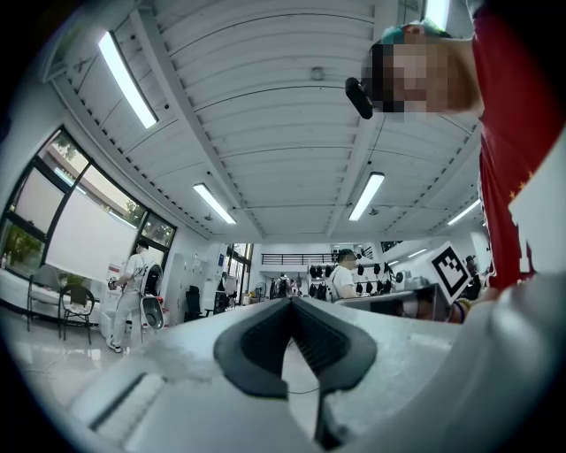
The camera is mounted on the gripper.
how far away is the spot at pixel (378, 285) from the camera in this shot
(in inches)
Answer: 98.2 inches.
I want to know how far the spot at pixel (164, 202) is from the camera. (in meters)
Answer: 2.346 meters.
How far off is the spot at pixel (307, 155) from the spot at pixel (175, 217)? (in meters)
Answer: 3.446 meters.
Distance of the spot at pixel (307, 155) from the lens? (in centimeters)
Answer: 163.1 centimeters.
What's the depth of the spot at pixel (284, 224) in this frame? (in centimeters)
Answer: 335.9 centimeters.
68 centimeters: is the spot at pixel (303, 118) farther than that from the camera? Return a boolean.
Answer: True
